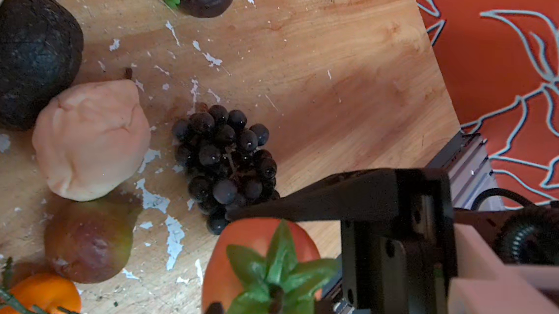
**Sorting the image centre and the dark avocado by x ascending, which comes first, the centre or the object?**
The object.

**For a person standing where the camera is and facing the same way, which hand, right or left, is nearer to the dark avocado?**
Left.

